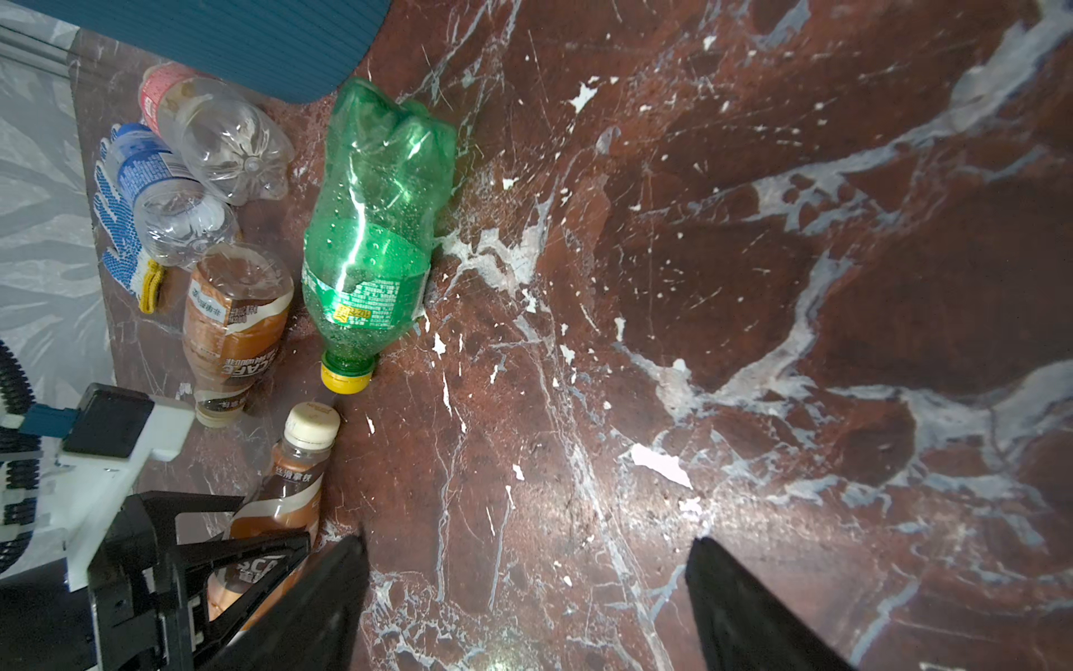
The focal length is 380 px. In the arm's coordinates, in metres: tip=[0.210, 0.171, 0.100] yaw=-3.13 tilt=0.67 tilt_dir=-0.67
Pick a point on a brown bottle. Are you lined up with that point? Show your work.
Brown bottle: pixel (240, 292)
Where the gripper would land if lowered straight down: (623, 443)
Offset right in the image ~ -0.233 m
Offset up in the image ~ 0.070 m
Image right, in the arm's axes = (cos(yaw), sin(yaw)) = (cos(-3.13), sin(-3.13)) = (-1.000, -0.012)
Image up, in the arm's axes = (-sin(yaw), cos(yaw)) = (0.012, -1.000)
Move = offset right * image right + offset up * image up = -0.233 * (-1.000, -0.012) + 0.070 * (0.012, -1.000) = (0.234, -0.067) m
Goal = tip + move = (0.210, 0.171) + (0.234, -0.067) = (0.444, 0.104) m
Distance to move = sqrt(0.234**2 + (-0.067)**2) = 0.243 m
Lined up (within 0.02 m)? 0.243 >= 0.02, so no
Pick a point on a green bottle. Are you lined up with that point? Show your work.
Green bottle: pixel (389, 147)
Where the gripper would land if lowered straight down: (623, 443)
Offset right in the image ~ -0.082 m
Offset up in the image ~ 0.121 m
Image right, in the arm's axes = (cos(yaw), sin(yaw)) = (cos(-3.13), sin(-3.13)) = (-1.000, -0.012)
Image up, in the arm's axes = (-sin(yaw), cos(yaw)) = (0.012, -1.000)
Move = offset right * image right + offset up * image up = -0.082 * (-1.000, -0.012) + 0.121 * (0.012, -1.000) = (0.083, -0.120) m
Goal = tip + move = (0.210, 0.171) + (0.083, -0.120) = (0.293, 0.051) m
Distance to move = sqrt(0.083**2 + (-0.120)**2) = 0.146 m
Lined up (within 0.02 m)? 0.146 >= 0.02, so no
